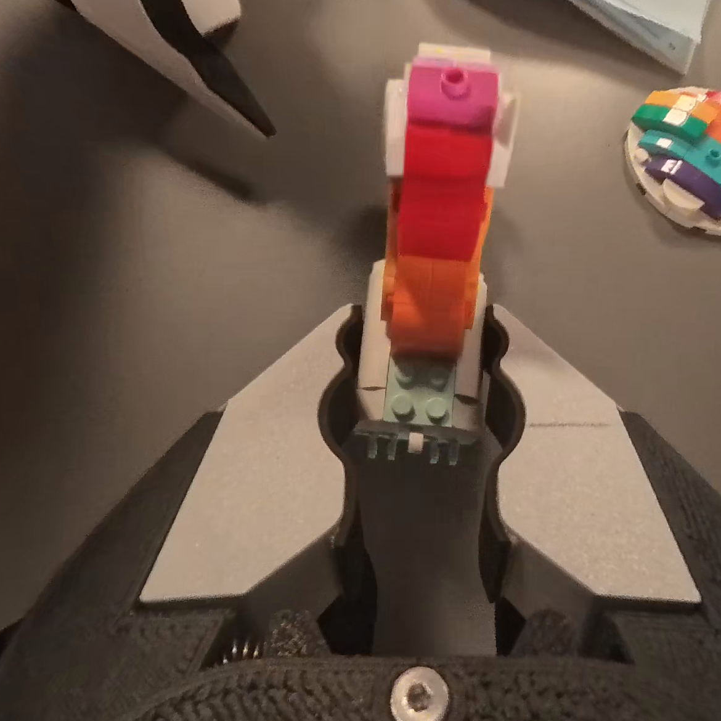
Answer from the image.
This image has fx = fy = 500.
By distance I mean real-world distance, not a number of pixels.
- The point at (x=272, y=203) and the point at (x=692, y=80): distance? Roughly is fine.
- 0.17 m
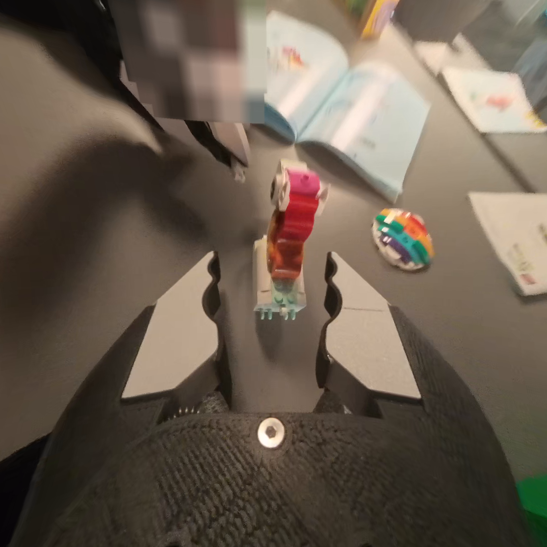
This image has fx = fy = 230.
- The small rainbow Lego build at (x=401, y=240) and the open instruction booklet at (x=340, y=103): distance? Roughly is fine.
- 0.17 m
